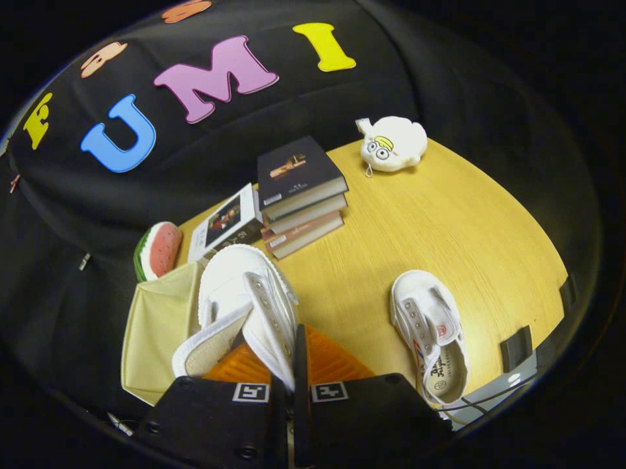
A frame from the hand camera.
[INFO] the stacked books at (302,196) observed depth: 37.0 cm
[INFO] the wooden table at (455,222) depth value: 33.8 cm
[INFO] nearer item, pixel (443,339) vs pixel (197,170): Pixel (443,339)
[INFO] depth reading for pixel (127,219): 69.8 cm
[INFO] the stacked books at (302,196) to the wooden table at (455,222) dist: 29.3 cm
